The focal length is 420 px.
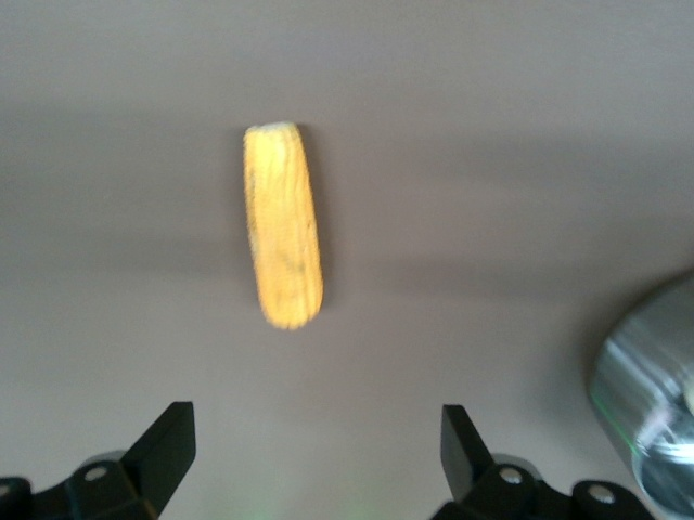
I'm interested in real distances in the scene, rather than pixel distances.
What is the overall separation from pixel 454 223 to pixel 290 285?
141 mm

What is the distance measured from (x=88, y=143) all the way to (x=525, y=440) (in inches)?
19.63

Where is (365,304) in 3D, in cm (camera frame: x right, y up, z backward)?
(1.5, -3.9, -37.8)

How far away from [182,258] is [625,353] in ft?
1.268

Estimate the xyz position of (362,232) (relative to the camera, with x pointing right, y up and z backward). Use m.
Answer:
(0.011, 0.024, -0.347)

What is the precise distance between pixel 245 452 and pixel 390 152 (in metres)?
0.365

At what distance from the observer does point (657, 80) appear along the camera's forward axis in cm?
29.0

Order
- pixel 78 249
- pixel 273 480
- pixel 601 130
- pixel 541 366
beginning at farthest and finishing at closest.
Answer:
pixel 273 480, pixel 541 366, pixel 78 249, pixel 601 130

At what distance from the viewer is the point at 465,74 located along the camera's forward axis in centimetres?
29.2

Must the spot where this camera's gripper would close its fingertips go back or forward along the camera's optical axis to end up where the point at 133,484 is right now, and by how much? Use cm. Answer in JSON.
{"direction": "back", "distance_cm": 5.5}

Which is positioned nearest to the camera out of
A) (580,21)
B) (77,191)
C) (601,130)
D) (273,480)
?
(580,21)

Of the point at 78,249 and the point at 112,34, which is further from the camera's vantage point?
the point at 78,249

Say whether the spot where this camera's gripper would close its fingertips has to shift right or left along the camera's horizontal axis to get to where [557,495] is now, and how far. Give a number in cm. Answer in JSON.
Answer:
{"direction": "right", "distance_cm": 6.3}

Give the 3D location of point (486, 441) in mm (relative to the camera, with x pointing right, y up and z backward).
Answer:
(147, -193, -448)

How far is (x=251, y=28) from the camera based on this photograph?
284 mm

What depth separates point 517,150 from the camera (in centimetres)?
31.4

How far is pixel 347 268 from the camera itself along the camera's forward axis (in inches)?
14.26

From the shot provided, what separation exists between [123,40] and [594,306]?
0.431 meters

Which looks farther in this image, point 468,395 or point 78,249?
point 468,395

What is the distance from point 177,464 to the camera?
134 millimetres

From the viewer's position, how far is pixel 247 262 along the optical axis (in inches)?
14.28

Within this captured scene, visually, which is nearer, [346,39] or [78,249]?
[346,39]

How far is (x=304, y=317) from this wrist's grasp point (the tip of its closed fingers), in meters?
0.169

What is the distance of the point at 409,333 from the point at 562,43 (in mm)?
256

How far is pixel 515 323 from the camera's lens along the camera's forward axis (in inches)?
15.01

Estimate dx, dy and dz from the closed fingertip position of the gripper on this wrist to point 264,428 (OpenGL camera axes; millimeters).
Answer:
(-82, -120, -287)

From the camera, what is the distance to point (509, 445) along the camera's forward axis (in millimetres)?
451
